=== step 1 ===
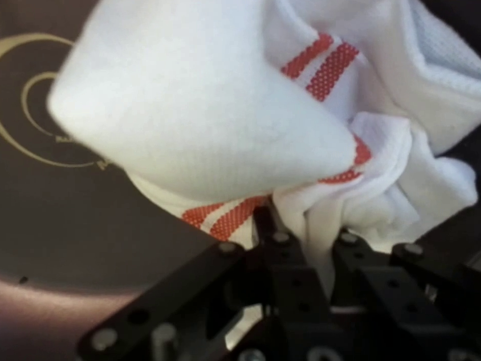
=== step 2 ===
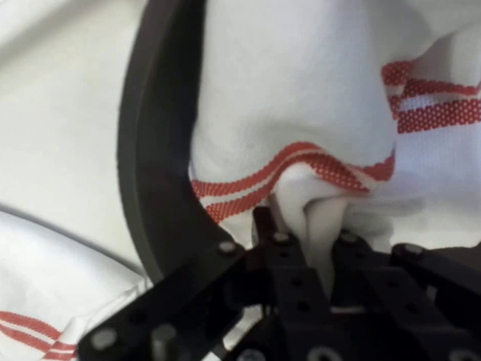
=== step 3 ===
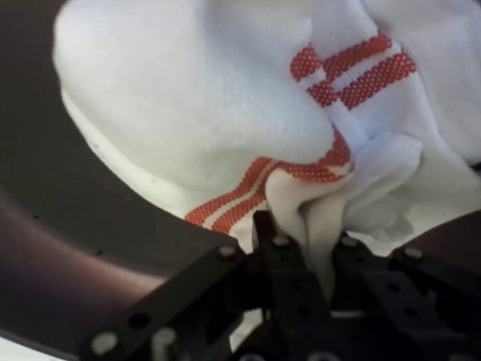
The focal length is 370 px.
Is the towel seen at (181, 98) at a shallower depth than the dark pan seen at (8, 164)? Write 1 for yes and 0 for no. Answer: 1
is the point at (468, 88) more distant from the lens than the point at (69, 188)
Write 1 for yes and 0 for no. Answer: 0
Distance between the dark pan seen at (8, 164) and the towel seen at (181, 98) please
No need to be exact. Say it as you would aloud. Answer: Fourteen centimetres.
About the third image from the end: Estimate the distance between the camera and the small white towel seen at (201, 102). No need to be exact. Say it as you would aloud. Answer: Twelve centimetres.
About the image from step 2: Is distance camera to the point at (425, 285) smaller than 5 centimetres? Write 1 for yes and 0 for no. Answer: 0
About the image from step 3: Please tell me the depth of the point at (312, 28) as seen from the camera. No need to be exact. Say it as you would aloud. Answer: Fourteen centimetres.
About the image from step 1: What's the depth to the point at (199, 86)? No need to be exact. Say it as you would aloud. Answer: Twelve centimetres.
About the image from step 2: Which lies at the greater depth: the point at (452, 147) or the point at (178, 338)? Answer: The point at (452, 147).
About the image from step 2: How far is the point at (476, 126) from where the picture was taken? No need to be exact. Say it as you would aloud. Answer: Fourteen centimetres.
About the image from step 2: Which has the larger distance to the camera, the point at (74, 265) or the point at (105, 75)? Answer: The point at (74, 265).
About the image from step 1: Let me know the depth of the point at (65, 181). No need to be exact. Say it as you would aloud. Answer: Seventeen centimetres.
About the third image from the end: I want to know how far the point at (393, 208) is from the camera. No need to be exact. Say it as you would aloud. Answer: Fifteen centimetres.
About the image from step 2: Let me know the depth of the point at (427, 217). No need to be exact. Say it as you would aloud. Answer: Fifteen centimetres.
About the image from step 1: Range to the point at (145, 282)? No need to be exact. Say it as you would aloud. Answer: Twenty-two centimetres.
